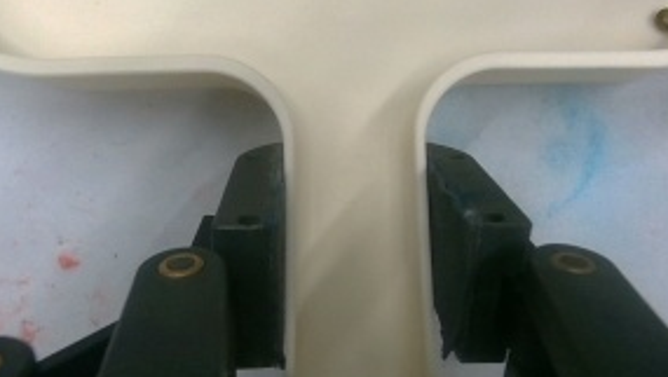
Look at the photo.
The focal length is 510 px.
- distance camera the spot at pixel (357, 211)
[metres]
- Maybe 0.101 metres.
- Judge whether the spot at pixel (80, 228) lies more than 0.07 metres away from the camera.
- Yes.
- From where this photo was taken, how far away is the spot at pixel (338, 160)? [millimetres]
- The camera is 102 millimetres from the spot at pixel (338, 160).
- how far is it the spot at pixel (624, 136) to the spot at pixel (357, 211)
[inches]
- 2.4 inches or so.
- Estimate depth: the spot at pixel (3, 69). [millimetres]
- Maybe 85 millimetres.
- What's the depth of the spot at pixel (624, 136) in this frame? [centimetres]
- 11.1 centimetres or so.
